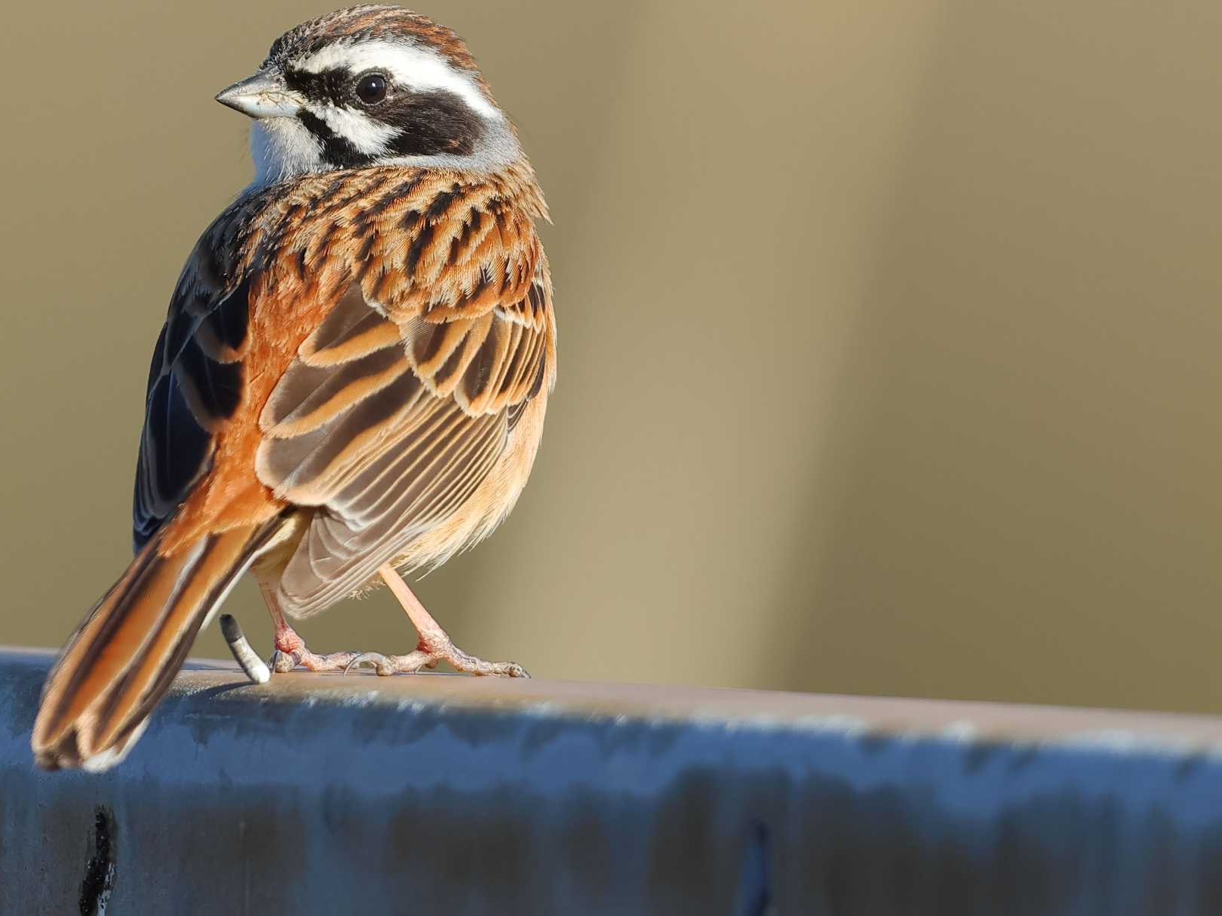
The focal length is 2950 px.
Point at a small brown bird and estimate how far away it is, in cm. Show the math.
Location: (331, 372)
Edges: (113, 763), (467, 49)
Span in pixels = √((467 - 113)² + (763 - 49)²) = 797 px
True span ≈ 11.3 cm
Distance from the camera = focal length × true span / span in pixels = 2950 × 11.3 / 797 = 41.8 cm
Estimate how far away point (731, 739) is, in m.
0.263
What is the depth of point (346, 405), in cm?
39.3
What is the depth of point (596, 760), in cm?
26.9
